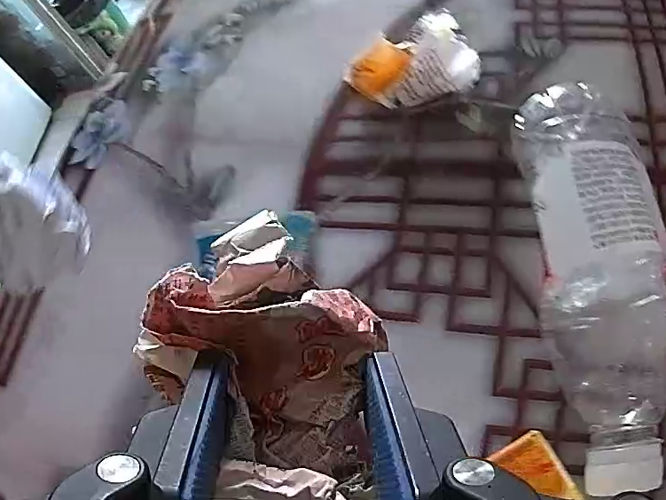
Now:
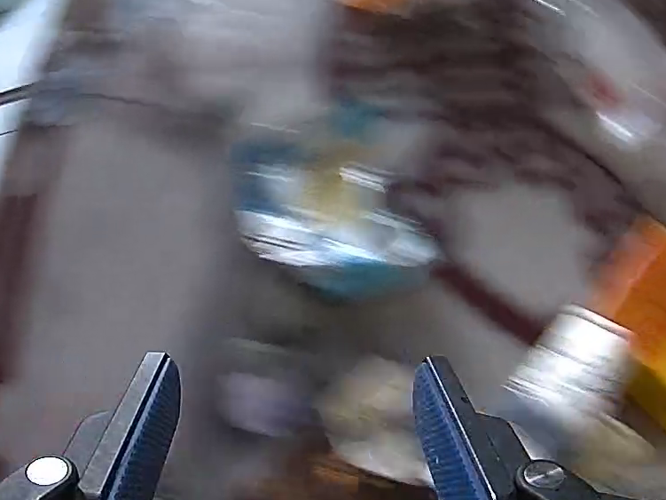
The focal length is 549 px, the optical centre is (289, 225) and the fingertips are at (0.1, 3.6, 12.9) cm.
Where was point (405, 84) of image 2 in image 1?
[381, 189]
